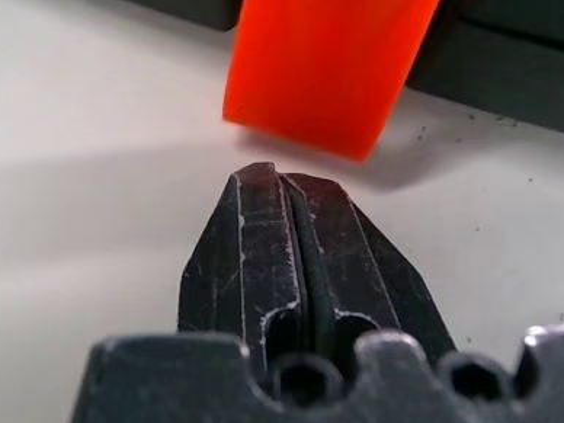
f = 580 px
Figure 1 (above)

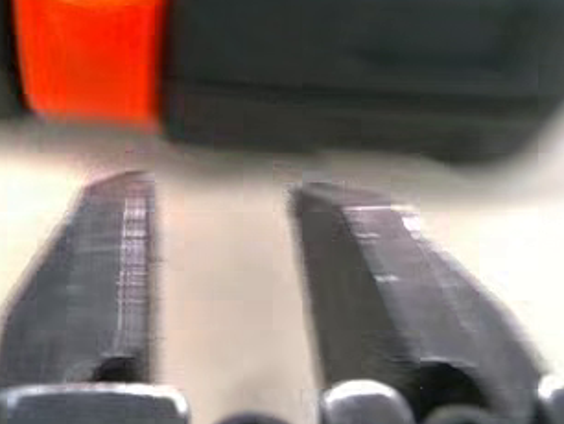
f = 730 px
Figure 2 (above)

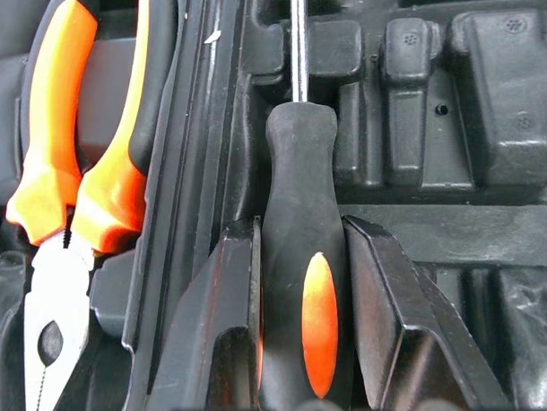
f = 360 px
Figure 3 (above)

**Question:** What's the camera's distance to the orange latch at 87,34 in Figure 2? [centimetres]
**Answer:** The camera is 12.7 cm from the orange latch at 87,34 in Figure 2.

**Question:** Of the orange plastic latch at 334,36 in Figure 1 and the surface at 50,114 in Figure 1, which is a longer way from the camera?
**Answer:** It's the surface at 50,114 in Figure 1.

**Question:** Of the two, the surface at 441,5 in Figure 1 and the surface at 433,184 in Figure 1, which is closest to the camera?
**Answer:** the surface at 441,5 in Figure 1

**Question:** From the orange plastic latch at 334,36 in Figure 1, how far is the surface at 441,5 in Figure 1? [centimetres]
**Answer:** Around 1.9 cm.

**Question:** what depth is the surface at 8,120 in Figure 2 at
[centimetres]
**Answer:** About 15.1 cm from the camera.

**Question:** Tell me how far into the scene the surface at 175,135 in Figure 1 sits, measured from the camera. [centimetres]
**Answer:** That's 11.5 cm.

